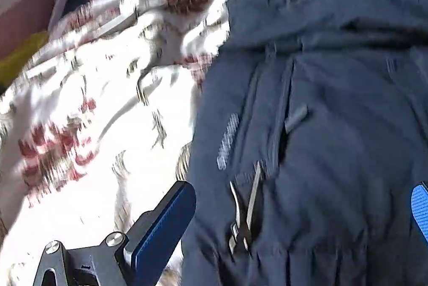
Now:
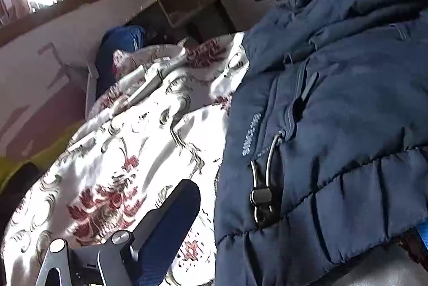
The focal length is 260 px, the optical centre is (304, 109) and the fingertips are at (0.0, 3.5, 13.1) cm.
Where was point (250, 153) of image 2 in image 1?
[226, 168]
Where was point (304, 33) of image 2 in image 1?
[295, 29]
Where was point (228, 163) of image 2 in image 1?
[202, 167]
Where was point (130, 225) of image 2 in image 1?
[81, 181]
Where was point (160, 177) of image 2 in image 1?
[117, 134]
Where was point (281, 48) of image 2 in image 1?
[268, 34]
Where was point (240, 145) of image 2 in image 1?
[214, 147]
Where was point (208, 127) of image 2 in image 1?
[175, 94]
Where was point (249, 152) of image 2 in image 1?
[226, 166]
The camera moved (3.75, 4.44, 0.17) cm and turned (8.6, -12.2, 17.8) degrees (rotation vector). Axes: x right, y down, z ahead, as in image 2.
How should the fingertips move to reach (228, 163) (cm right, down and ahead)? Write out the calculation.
Same point in image 1: (202, 167)
Lens distortion: large, but it mostly cancels out here
With the camera's turn undone = (202, 167) rotated by (-8.6, 12.2, -17.8) degrees = (286, 226)
Disparity in y = 226 - 163 = 63 px
Pixels from centre = 226 - 109 = 117 px
Depth = (focal length * move down - pixels from centre * move ahead) / disparity = (260 * 4.44 - 117 * 0.17) / 63 = (1154.4 - 19.89) / 63 = 1134.51 / 63 = 18.0 cm
Right of the camera ~ -5.5 cm
Down from the camera ~ 3.9 cm
Offset = (right, down, depth) - fingertips = (-5.5, 3.9, 18.0) - (0.0, 3.5, 13.1) = (-5.5, 0.4, 4.9) cm
If I closed now, would that point be between the fingertips? no
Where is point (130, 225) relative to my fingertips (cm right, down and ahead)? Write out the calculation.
Same point in image 1: (81, 181)
Lens distortion: too large to triangulate
Estimated depth ~ 23.3 cm
Right of the camera ~ -20.5 cm
Down from the camera ~ 13.6 cm
Offset = (right, down, depth) - fingertips = (-20.5, 13.6, 23.3) - (0.0, 3.5, 13.1) = (-20.5, 10.1, 10.2) cm
If I closed now, would that point be between the fingertips? no
